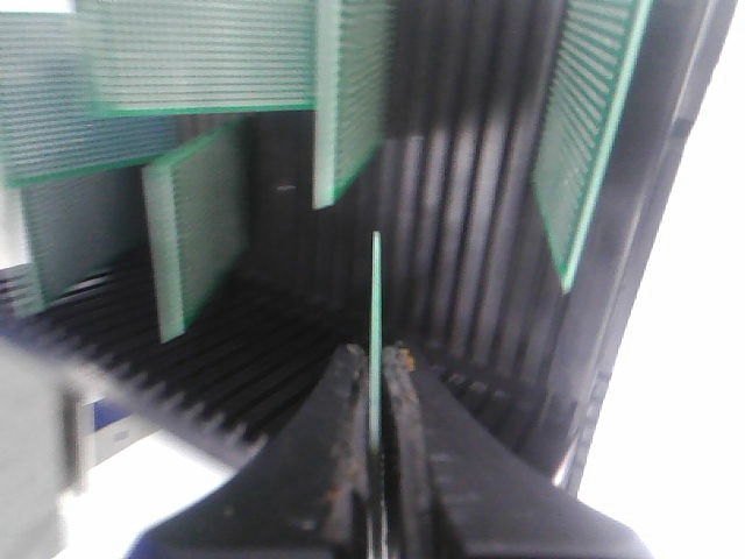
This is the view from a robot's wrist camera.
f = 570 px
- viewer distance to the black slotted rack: 9 inches
